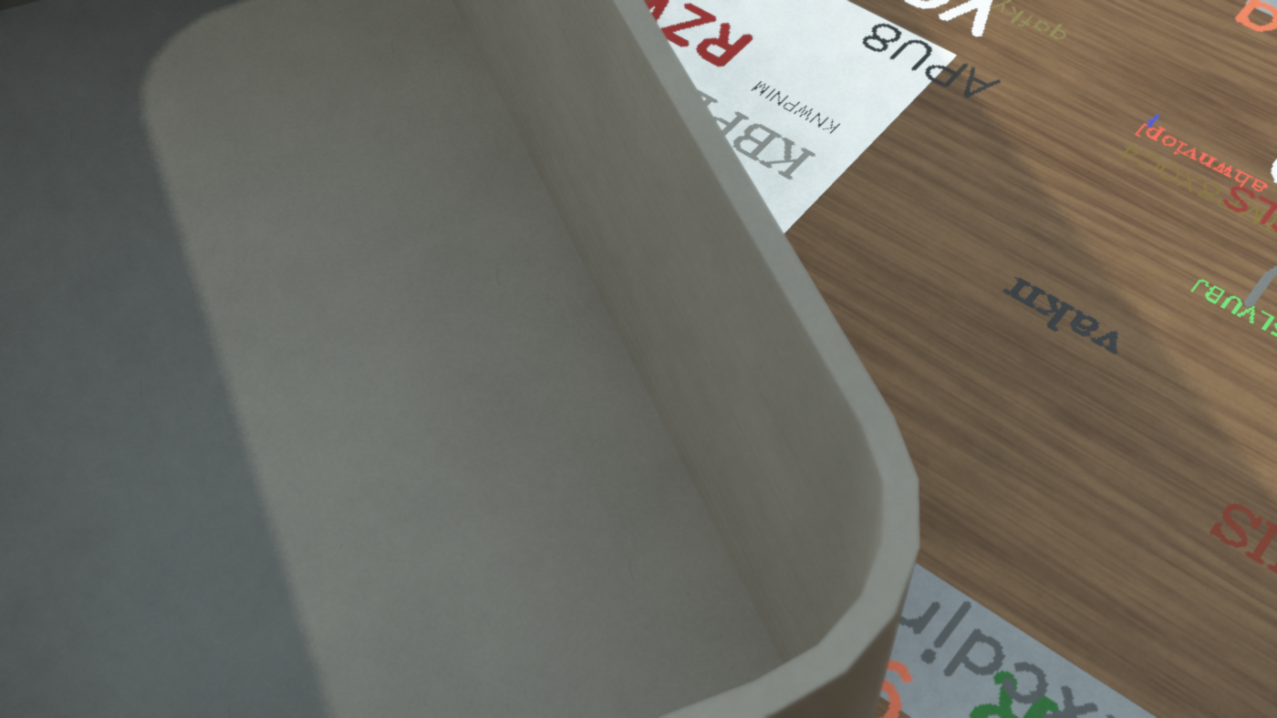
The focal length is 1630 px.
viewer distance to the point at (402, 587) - 28.7 cm
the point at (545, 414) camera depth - 30.8 cm
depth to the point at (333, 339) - 31.9 cm
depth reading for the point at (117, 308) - 32.4 cm
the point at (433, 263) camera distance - 33.0 cm
